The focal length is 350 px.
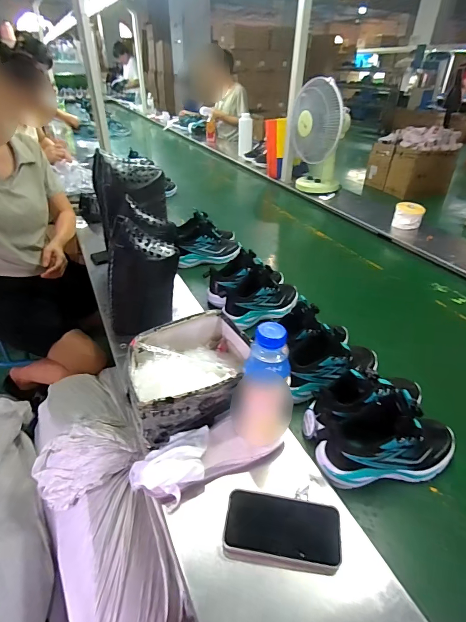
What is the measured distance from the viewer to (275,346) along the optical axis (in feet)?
1.546

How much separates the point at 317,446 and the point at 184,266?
701 millimetres

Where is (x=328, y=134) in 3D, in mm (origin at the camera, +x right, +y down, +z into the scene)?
(396, -735, 1470)

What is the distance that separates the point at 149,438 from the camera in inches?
21.46

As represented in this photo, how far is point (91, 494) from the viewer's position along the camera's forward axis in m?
0.771

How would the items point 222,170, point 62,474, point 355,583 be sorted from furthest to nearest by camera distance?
point 222,170
point 62,474
point 355,583

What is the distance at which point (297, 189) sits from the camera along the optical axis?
168.7 centimetres

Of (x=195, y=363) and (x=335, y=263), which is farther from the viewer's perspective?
(x=335, y=263)

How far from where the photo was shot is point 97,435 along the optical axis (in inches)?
33.57

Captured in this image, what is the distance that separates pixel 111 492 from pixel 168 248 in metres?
0.544

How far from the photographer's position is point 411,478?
1.801ft

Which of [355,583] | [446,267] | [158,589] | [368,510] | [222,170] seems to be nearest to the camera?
[355,583]

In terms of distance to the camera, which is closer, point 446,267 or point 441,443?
point 441,443

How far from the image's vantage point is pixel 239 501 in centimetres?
48.1

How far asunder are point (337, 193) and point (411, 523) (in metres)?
1.421

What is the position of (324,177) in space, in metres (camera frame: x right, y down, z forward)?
(0.413, -0.606, 1.603)

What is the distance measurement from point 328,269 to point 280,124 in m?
0.943

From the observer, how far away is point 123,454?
83.9 cm

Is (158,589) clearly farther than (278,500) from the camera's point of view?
Yes

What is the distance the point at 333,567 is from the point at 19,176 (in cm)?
119.6

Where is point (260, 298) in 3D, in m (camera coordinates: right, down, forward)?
(0.067, -0.031, 0.846)

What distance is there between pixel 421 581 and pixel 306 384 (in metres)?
0.314

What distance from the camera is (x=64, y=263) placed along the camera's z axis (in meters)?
1.025
